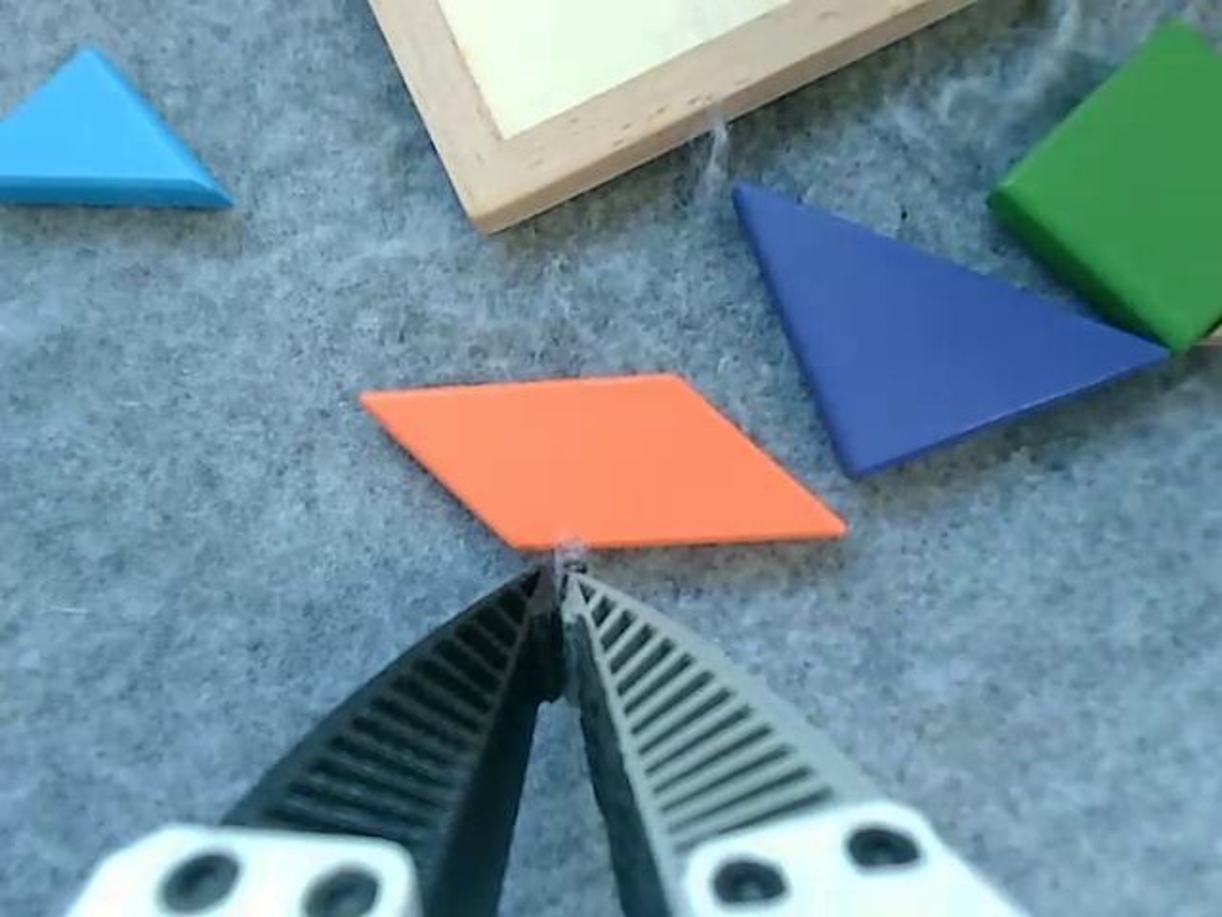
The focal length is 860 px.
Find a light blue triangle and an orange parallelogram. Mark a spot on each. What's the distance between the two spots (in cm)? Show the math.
Light blue triangle: at (96, 144), depth ≈ 13.7 cm
Orange parallelogram: at (602, 459), depth ≈ 12.6 cm
Offset across the image ≈ 9.5 cm
Depth offset = 13.7 - 12.6 = 1.1 cm
Total distance = sqrt(offset across the image^2 + depth offset^2) = sqrt(9.5^2 + 1.1^2) = 9.6 cm
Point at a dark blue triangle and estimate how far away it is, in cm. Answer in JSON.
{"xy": [907, 337], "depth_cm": 12.3}
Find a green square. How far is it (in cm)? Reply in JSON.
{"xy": [1129, 180], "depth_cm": 12.1}
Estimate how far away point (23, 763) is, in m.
0.14
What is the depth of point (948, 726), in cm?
12.7
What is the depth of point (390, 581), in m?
0.14
